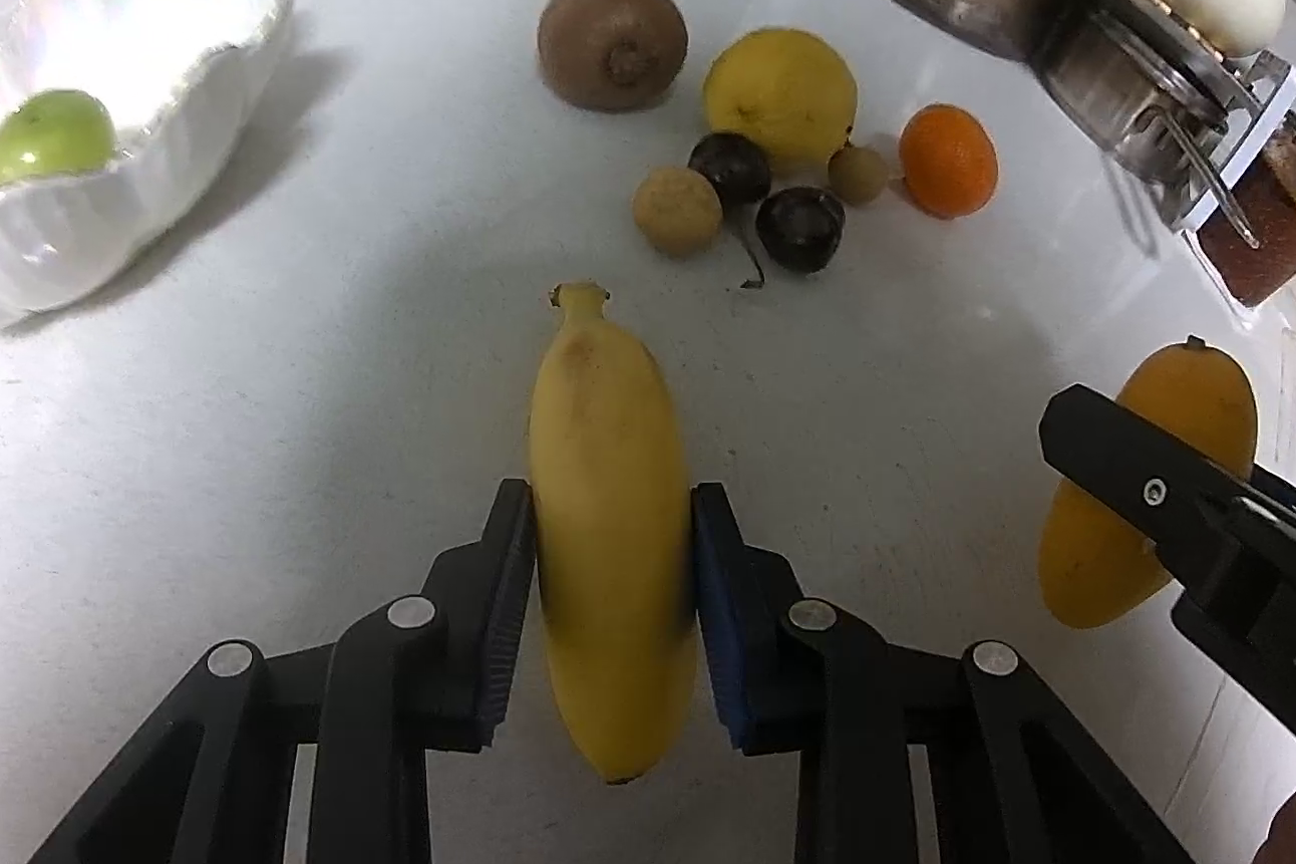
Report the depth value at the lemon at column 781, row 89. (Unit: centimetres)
Somewhere near 18.6 centimetres.
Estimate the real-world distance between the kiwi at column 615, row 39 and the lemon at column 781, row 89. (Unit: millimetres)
Somewhere around 60 millimetres.
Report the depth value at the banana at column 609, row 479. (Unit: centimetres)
It's about 10.6 centimetres away.
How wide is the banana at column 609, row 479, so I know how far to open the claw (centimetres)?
It measures about 2.6 centimetres.
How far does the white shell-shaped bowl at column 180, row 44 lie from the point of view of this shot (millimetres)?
The camera is 185 millimetres from the white shell-shaped bowl at column 180, row 44.
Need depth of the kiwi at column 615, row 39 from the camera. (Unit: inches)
That's 7.8 inches.
